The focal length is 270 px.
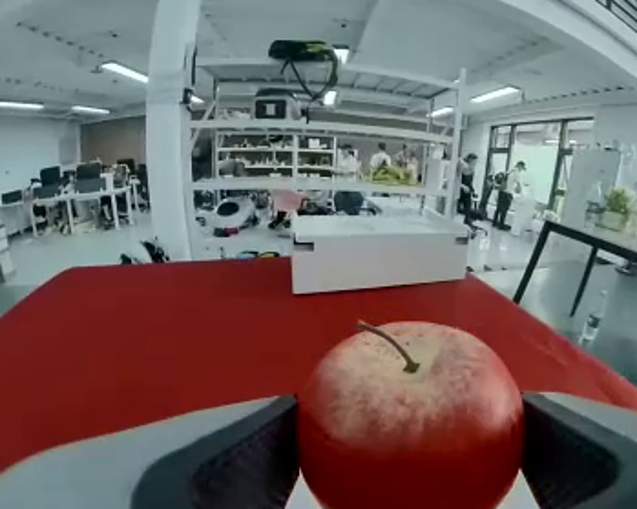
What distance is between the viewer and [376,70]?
168.8 centimetres

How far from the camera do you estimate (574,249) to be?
9.132 feet

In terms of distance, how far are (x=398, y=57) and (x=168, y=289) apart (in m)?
4.50

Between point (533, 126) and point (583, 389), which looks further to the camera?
point (533, 126)

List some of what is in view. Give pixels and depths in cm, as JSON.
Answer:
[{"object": "apple", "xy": [409, 422], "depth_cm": 5.5}]

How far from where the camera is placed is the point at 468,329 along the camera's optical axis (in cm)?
25.5

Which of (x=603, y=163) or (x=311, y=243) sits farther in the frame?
(x=603, y=163)

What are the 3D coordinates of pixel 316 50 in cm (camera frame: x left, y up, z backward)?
(8.8, 134.0, -163.4)

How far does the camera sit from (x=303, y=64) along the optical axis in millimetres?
1708

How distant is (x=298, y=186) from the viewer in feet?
6.59

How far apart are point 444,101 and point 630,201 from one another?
480.5 cm

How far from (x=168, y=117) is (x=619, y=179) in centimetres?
498.2

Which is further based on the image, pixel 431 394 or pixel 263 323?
pixel 263 323

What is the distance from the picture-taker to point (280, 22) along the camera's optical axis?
289.9 cm

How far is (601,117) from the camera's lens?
2.64m

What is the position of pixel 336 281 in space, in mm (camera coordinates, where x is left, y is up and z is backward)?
(-22, -34, -347)

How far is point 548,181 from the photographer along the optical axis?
13.254 feet

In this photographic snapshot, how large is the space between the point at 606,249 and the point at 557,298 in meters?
1.35
